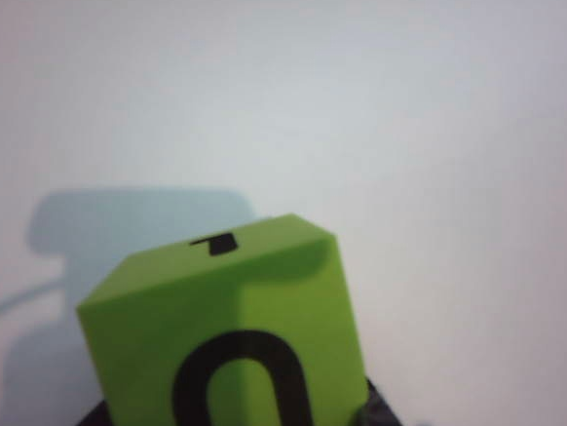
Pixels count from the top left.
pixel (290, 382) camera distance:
86 mm.
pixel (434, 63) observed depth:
183 mm.
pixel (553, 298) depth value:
164 mm.
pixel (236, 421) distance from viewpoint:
86 mm.
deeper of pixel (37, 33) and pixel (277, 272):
Pixel (37, 33).
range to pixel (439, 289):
166 mm.
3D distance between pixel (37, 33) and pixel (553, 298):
232 mm.
